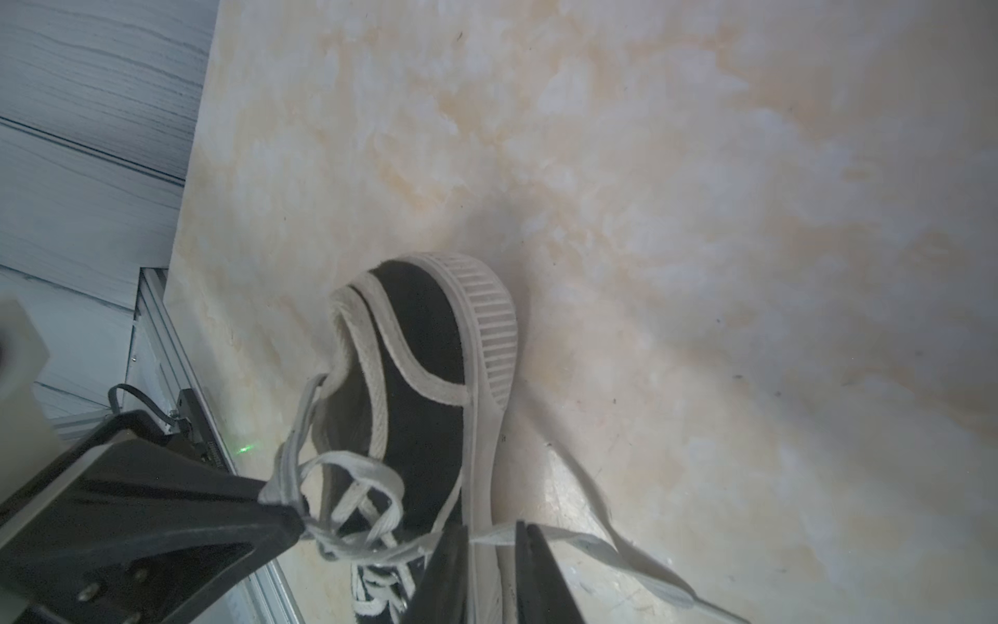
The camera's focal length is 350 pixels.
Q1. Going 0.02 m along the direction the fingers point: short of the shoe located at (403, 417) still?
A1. Yes

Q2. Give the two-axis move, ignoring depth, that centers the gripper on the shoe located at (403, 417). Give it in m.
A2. Left: 0.034 m, then up: 0.003 m

